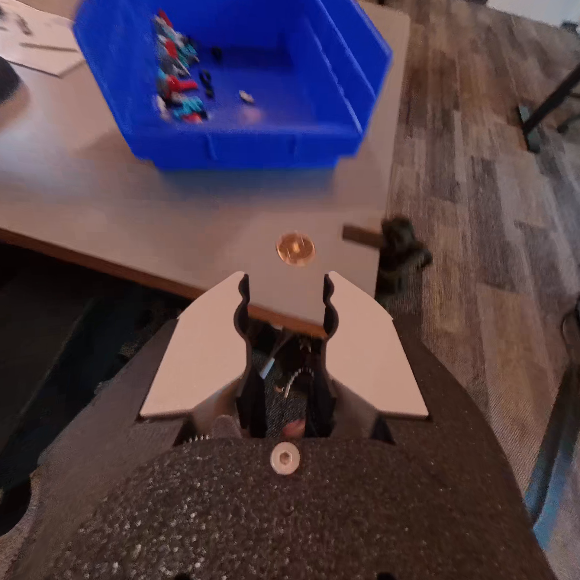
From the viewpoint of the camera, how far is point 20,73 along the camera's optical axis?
27.9 cm

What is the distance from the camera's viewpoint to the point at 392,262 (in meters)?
0.222

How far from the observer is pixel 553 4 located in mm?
2836

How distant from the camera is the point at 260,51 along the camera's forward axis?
14.44 inches

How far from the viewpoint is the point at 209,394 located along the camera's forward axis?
0.066m

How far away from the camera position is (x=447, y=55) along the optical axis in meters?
2.223

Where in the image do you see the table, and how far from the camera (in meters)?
(94, 194), 0.216 meters

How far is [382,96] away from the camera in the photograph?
0.358m

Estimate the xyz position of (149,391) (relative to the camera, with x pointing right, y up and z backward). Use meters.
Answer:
(-0.038, -0.028, -0.066)

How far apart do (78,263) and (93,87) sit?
23.4 cm

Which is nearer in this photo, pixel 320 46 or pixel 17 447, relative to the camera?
pixel 17 447

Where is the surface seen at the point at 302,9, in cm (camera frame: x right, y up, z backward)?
(1.7, 37.0, -32.1)

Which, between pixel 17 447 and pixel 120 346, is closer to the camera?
pixel 17 447

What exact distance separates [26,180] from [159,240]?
0.443 feet

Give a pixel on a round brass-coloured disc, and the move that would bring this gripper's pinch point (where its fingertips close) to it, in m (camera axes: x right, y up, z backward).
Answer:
(295, 249), offset (0.007, 0.028, -0.072)

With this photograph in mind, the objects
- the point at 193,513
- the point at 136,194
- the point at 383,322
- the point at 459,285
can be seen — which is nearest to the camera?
the point at 193,513

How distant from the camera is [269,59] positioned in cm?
35.8

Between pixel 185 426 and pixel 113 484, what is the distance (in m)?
0.016

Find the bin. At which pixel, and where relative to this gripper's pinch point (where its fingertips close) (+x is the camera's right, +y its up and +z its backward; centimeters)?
(251, 147), offset (-3.3, 11.9, -7.3)
